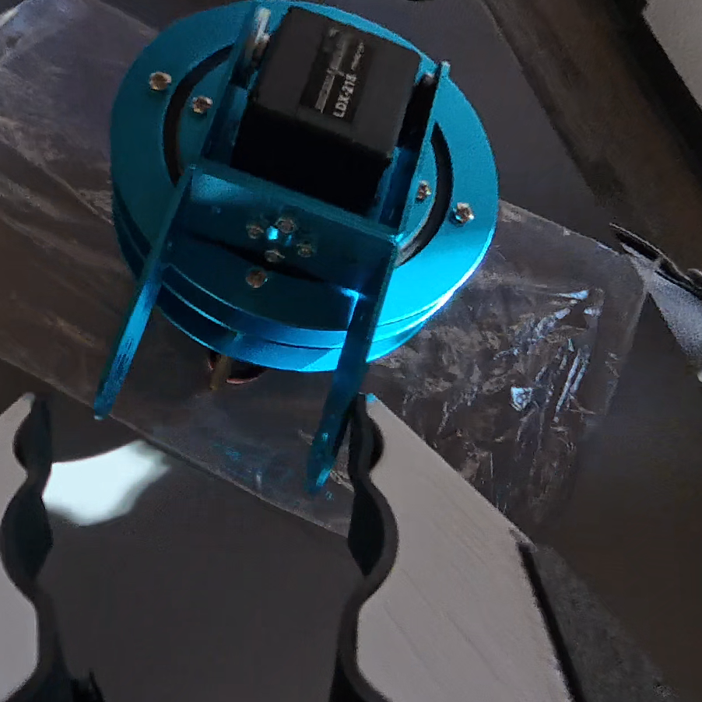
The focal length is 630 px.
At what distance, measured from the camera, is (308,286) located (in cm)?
18.1

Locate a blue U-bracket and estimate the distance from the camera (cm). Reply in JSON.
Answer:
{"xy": [238, 226], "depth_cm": 17.1}

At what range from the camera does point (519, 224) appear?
0.328 meters

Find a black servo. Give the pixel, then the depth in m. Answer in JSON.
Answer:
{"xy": [319, 114], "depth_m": 0.174}

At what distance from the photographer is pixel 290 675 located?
201 millimetres

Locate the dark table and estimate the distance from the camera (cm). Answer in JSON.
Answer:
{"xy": [190, 639], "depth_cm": 19.4}

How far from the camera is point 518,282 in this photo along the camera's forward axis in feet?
1.024

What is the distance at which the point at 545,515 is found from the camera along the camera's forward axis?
26.3 cm

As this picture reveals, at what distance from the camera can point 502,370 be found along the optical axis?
0.288 metres

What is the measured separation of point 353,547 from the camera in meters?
0.114

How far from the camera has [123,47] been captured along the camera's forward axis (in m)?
0.297

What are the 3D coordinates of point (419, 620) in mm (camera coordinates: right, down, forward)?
(8, 34, 78)

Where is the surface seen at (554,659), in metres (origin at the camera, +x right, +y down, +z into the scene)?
(0.023, 0.037, 0.076)
